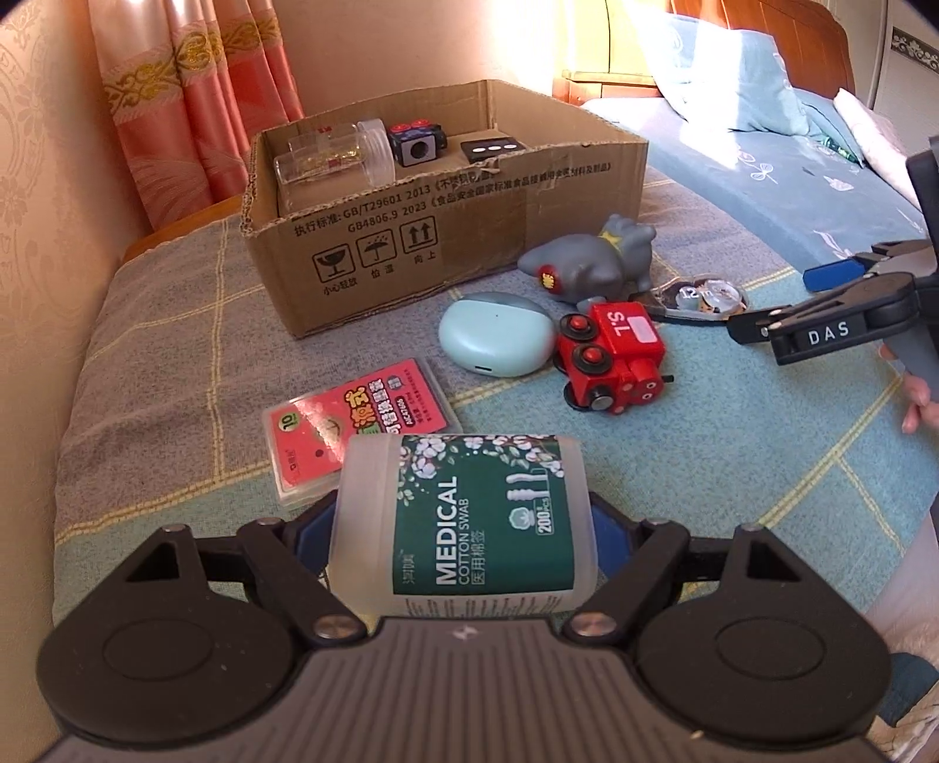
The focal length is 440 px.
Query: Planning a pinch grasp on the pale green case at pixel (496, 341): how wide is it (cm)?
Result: ~6.0 centimeters.
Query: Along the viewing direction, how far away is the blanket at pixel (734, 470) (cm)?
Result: ~18.0 centimeters.
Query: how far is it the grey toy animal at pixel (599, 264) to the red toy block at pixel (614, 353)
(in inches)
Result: ~2.1 inches.
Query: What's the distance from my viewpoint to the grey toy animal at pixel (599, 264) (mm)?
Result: ~213 millimeters.
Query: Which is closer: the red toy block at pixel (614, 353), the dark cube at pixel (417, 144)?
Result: The red toy block.
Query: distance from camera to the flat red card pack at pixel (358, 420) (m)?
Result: ~0.199 meters.
